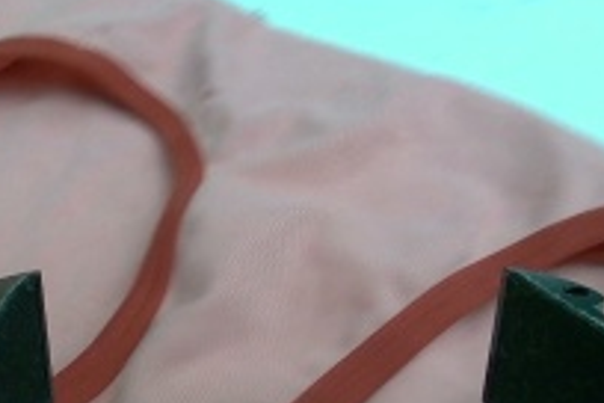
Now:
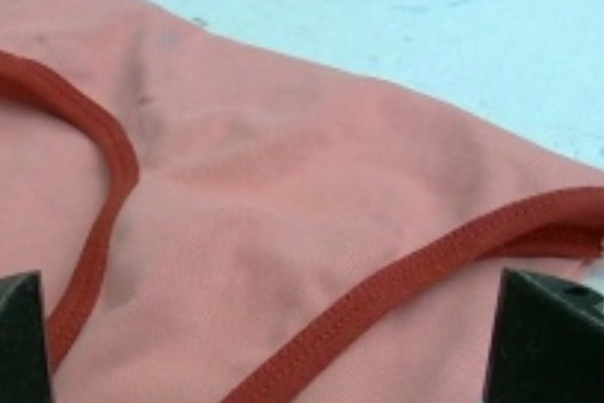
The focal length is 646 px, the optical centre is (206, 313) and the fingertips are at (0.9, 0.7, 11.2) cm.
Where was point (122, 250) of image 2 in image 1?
[191, 245]
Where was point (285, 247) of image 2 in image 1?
[356, 247]
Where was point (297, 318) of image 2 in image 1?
[369, 320]
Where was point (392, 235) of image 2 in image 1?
[464, 239]
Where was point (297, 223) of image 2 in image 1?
[367, 223]
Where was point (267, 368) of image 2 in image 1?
[338, 371]
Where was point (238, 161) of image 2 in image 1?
[306, 158]
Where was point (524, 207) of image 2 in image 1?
[601, 215]
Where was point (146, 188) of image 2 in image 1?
[212, 182]
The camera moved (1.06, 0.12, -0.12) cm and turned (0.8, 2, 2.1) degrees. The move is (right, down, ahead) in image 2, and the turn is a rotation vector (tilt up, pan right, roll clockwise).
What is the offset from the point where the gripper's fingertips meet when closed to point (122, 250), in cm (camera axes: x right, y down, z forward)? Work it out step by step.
Match in image 1: (191, 245)
Lens distortion: small
With the camera's turn undone = (191, 245) rotated by (-0.8, -2, -2.1) degrees = (166, 255)
Shift in x = 166 - 122 = 44 px
Pixels from centre = 166 - 206 = -40 px
Depth = (focal length × move right - pixels from centre × move ahead) / shift = (646 × 1.06 - (-40) × (-0.12)) / 44 = (684.76 - 4.8) / 44 = 679.96 / 44 = 15.5 cm
Right of the camera = (x - centre x) × depth / focal length = (122 - 206) × 15.5 / 646 = -2.0 cm
Down from the camera = (y - centre y) × depth / focal length = (250 - 313) × 15.5 / 646 = -1.5 cm
From the fingertips = (right, down, depth) - fingertips = (-2.0, -1.5, 15.5) - (0.9, 0.7, 11.2) = (-2.9, -2.2, 4.3) cm
If I closed now, would that point be between the fingertips? no
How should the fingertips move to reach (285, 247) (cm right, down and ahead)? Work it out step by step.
Match in image 1: (356, 247)
Lens distortion: small
With the camera's turn undone = (356, 247) rotated by (-0.8, -2, -2.1) degrees = (330, 252)
Shift in x = 330 - 285 = 45 px
Pixels from centre = 330 - 206 = 124 px
Depth = (focal length × move right - pixels from centre × move ahead) / shift = (646 × 1.06 - 124 × (-0.12)) / 45 = (684.76 - (-14.88)) / 45 = 699.64 / 45 = 15.5 cm
Right of the camera = (x - centre x) × depth / focal length = (285 - 206) × 15.5 / 646 = 1.9 cm
Down from the camera = (y - centre y) × depth / focal length = (247 - 313) × 15.5 / 646 = -1.6 cm
From the fingertips = (right, down, depth) - fingertips = (1.9, -1.6, 15.5) - (0.9, 0.7, 11.2) = (1.0, -2.3, 4.3) cm
If I closed now, would that point be between the fingertips? no
